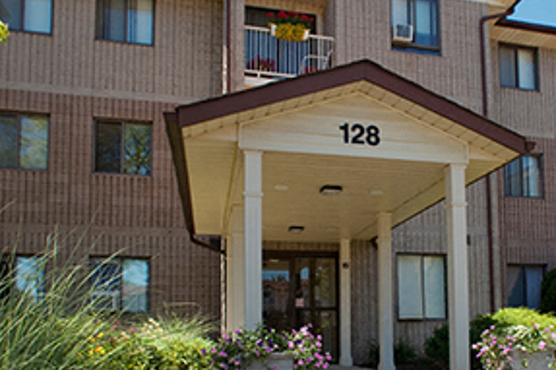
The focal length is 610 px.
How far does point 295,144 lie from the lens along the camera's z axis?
719cm

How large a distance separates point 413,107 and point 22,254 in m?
8.57

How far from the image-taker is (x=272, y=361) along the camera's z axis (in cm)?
604

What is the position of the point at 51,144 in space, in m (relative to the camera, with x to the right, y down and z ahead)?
(-4.39, -0.76, 12.76)

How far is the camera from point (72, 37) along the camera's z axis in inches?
518

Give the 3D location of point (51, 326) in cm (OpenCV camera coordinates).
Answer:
(-111, 71, 316)

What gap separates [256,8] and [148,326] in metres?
8.55

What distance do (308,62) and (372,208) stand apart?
4.69m

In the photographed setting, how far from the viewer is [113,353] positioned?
4.13 m

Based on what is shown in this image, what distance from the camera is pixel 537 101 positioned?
1459 cm

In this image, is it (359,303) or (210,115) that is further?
(359,303)

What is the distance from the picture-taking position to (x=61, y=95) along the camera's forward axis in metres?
12.9

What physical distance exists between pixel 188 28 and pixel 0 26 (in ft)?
23.0

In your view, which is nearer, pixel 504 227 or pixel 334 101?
pixel 334 101

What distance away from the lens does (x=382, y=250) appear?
34.9ft

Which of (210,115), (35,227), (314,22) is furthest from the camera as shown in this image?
(314,22)

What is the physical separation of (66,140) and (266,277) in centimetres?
484

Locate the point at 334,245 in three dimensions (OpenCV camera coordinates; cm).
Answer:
(126, 132, 1326)

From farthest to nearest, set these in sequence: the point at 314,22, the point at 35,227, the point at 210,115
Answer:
1. the point at 314,22
2. the point at 35,227
3. the point at 210,115

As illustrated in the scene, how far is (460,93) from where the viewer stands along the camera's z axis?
45.0ft

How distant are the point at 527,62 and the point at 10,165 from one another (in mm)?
11923

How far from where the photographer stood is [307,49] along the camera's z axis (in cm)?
1367

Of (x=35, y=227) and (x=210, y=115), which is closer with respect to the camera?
(x=210, y=115)
